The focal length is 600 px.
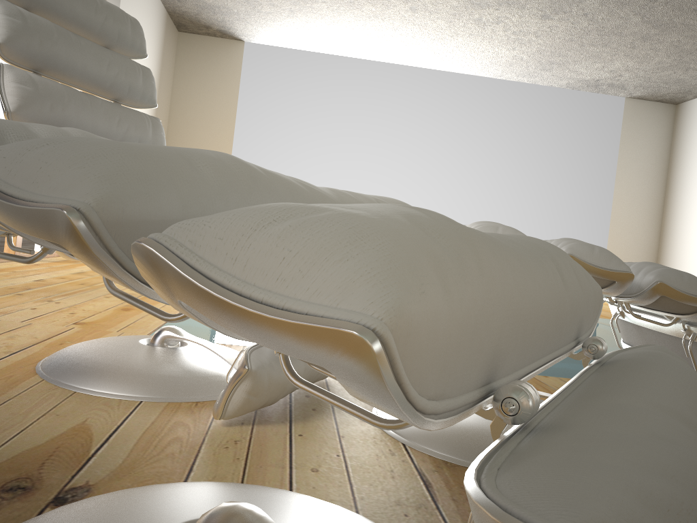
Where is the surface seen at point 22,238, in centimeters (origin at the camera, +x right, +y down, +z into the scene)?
(-205, -3, 379)

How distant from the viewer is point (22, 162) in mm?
315

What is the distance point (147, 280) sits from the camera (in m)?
0.27

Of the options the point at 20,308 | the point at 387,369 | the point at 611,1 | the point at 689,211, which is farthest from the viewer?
the point at 689,211

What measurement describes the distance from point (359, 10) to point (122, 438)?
5145mm

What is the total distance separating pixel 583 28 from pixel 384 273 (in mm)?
5797

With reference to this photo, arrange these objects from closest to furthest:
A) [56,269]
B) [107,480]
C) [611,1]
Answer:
[107,480], [56,269], [611,1]

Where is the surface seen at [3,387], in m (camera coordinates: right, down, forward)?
(-0.69, 0.29, 1.20)

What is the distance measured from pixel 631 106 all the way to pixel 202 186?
26.0ft

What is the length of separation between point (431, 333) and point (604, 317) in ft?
16.1

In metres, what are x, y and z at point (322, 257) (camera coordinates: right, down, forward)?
(-0.01, 0.01, 0.23)

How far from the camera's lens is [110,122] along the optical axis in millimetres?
1572

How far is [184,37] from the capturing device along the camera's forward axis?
676 centimetres

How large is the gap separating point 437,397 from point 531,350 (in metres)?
0.17

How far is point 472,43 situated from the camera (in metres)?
6.01

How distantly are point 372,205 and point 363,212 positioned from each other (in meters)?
0.04

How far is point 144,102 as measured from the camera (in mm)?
1796

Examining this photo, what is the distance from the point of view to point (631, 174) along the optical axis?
23.9ft

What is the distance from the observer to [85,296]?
8.37 ft

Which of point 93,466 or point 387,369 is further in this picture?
point 93,466

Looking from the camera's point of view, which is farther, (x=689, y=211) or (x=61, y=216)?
(x=689, y=211)

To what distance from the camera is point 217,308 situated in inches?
9.1

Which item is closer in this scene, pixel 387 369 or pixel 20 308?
pixel 387 369
